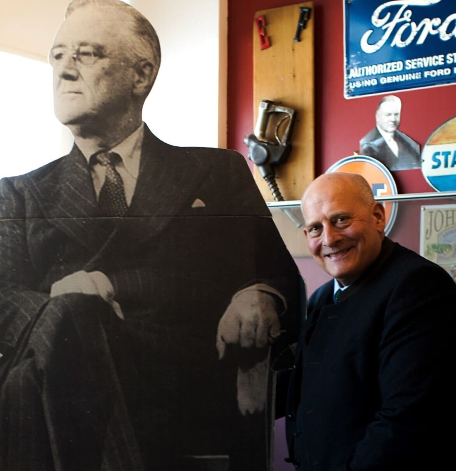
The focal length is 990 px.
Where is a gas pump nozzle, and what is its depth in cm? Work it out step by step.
Position in the image: (272, 146)
Opposite edges: (266, 99), (297, 227)
Size in pixels = √((297 − 266)² + (227 − 99)²) = 132 px
Physical size ≈ 38.5 cm
Depth = focal length × physical size / size in pixels = 990 × 38.5 / 132 = 288.8 cm
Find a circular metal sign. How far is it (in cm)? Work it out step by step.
Position in the image: (373, 179)
Opposite edges: (351, 156), (396, 214)
Size in pixels = √((396 − 351)² + (214 − 156)²) = 73 px
Physical size ≈ 20.6 cm
Depth = focal length × physical size / size in pixels = 990 × 20.6 / 73 = 279.4 cm
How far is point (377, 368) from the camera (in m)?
1.562
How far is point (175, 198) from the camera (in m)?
1.458
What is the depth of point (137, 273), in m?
1.455
